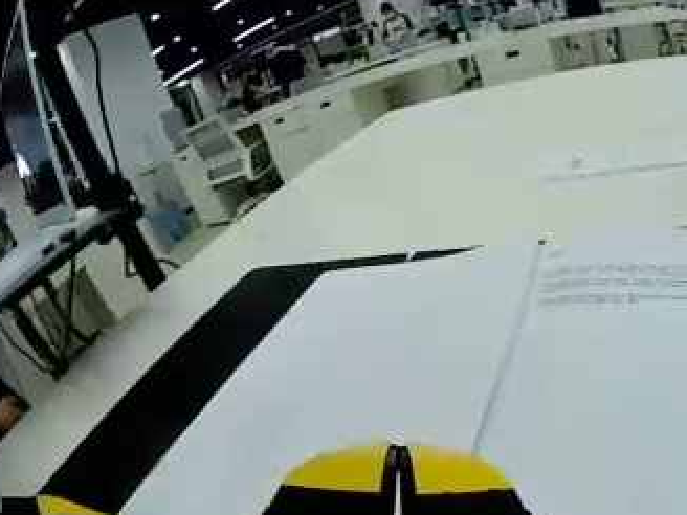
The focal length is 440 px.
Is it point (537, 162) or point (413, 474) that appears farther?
point (537, 162)

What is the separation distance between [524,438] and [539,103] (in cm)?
61.1

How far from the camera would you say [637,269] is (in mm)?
198

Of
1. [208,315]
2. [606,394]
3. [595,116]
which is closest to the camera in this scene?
[606,394]

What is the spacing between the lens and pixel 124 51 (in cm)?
406.3

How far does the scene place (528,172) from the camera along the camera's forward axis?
1.286 feet

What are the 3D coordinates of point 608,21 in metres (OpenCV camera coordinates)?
(1.377, -1.271, 1.797)

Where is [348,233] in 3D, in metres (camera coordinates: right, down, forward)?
(0.005, -0.024, 0.433)

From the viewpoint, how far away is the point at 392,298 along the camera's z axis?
287 millimetres

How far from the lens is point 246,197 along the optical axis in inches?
134.35

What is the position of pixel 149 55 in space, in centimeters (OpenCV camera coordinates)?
(-226.2, -227.4, 432.8)

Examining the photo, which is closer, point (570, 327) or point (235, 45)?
point (570, 327)

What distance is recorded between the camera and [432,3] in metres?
4.900

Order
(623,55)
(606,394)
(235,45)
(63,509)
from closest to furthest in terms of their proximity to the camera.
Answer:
(606,394), (63,509), (623,55), (235,45)

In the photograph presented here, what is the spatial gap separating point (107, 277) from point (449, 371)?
6.215 ft

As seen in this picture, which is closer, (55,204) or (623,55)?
(55,204)

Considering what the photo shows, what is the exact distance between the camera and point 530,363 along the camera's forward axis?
182 millimetres

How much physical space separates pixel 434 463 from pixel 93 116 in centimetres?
477.1

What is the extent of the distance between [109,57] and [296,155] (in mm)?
2931

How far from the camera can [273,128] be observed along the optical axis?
2782mm

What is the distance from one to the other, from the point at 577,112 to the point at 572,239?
0.363 m

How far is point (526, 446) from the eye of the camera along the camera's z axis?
14.5 centimetres

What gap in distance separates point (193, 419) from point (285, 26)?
6183 millimetres
